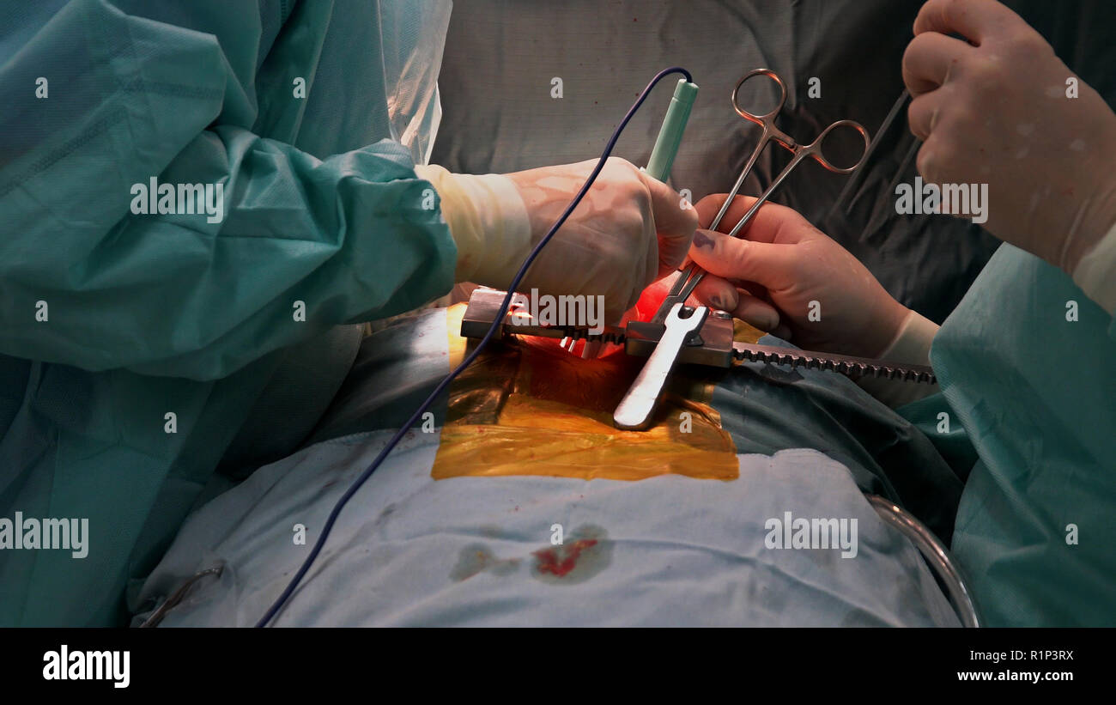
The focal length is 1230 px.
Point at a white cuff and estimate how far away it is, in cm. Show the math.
Position in the image: (482, 223)
Endpoints: (439, 167), (510, 282)
Span in pixels = √((510 − 439)² + (282 − 167)²) = 135 px
Actual span ≈ 8.7 cm
Depth = focal length × actual span / span in pixels = 1230 × 8.7 / 135 = 79.3 cm
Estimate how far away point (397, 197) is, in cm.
71.1
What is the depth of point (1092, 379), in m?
0.701
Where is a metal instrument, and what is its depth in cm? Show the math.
Position in the image: (672, 349)
Endpoints: (461, 325), (933, 379)
Span in pixels = √((933 − 461)² + (379 − 325)²) = 475 px
Actual span ≈ 32.2 cm
Depth = focal length × actual span / span in pixels = 1230 × 32.2 / 475 = 83.4 cm
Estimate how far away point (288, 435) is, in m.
0.817
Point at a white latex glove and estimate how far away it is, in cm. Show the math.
Position in the image: (584, 245)
Endpoints: (445, 217), (688, 242)
Span in pixels = √((688 − 445)² + (242 − 217)²) = 244 px
Actual span ≈ 16.1 cm
Depth = focal length × actual span / span in pixels = 1230 × 16.1 / 244 = 81.2 cm
